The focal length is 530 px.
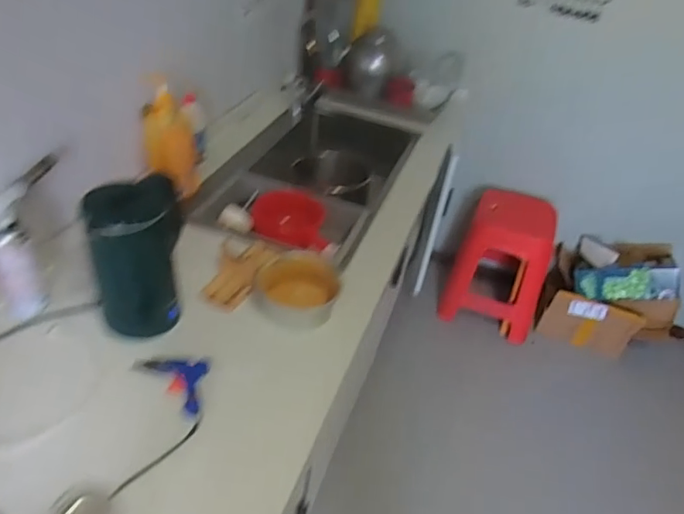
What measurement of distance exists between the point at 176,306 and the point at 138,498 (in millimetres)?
354

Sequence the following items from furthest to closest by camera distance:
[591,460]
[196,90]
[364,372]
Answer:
[591,460]
[364,372]
[196,90]

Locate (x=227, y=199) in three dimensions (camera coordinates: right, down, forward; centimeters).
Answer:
(-28.5, -14.3, 130.2)

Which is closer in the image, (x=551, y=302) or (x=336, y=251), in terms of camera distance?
(x=336, y=251)

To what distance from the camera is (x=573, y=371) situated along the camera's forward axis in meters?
2.15

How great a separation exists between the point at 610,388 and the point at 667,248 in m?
0.60

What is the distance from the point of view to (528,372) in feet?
7.11

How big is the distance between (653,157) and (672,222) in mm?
283

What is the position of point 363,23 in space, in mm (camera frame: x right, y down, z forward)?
(76, -832, 1873)

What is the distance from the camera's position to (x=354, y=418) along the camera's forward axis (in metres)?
1.70

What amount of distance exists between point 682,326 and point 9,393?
244.6 centimetres

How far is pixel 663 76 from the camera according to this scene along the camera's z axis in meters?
1.96

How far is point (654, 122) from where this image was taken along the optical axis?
206.1cm

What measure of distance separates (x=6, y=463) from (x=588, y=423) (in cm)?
200.5

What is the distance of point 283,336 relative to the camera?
1018 mm

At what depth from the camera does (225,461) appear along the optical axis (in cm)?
77.9

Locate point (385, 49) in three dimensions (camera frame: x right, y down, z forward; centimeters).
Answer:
(15.2, -71.8, 182.2)

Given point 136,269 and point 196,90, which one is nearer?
point 136,269

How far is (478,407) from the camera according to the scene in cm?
211.3

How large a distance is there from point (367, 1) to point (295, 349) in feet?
4.49

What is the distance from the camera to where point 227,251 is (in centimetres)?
106.6

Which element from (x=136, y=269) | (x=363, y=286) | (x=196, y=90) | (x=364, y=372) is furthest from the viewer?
(x=364, y=372)

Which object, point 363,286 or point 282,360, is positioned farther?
point 363,286
